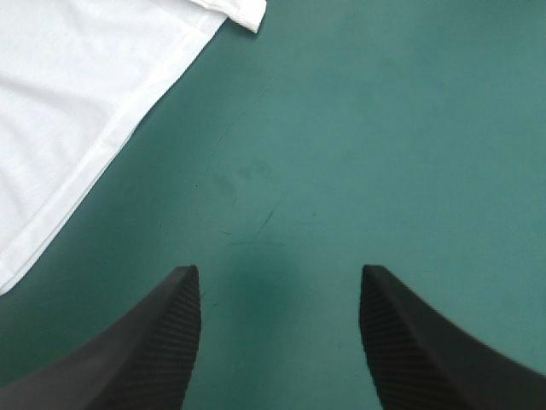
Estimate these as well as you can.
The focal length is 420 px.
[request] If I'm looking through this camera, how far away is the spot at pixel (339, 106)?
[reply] 37 cm
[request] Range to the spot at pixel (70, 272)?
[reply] 34 cm
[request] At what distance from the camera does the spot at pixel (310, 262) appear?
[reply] 35 cm
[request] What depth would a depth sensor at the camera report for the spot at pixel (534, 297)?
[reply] 35 cm
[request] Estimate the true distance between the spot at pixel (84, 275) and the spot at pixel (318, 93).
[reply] 25 cm
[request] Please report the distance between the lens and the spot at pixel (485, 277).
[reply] 35 cm
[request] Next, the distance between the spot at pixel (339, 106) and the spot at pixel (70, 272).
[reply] 26 cm
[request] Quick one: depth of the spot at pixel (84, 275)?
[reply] 34 cm
